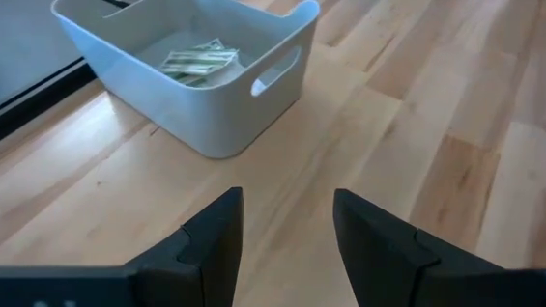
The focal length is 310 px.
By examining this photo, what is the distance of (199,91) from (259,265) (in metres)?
0.116

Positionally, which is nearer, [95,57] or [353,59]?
[95,57]

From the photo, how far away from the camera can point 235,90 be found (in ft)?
0.645

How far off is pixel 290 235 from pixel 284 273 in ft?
0.087

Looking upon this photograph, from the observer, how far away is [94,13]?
0.284m

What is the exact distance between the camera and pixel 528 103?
29.3cm

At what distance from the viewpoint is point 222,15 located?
12.65 inches

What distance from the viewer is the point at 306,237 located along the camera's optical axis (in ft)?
0.700

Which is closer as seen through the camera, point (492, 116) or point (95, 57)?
point (95, 57)

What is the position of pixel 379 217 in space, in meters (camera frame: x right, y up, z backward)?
(0.027, -0.017, -0.081)

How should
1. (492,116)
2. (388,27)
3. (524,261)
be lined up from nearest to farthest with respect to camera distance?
1. (524,261)
2. (492,116)
3. (388,27)

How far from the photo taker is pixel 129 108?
0.954ft

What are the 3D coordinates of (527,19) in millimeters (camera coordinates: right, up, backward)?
(308, 162, -383)

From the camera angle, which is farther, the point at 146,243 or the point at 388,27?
the point at 388,27

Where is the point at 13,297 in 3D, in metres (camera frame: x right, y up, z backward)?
(-0.028, -0.016, -0.033)

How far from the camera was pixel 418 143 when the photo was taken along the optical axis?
0.264m

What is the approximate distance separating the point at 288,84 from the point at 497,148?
180 millimetres

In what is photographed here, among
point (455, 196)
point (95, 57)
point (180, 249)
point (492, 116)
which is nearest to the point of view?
point (180, 249)

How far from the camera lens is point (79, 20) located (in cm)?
27.3

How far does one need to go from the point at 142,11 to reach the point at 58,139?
0.154 meters

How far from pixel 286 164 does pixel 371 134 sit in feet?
0.264

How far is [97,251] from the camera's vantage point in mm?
206

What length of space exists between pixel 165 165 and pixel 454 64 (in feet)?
1.006
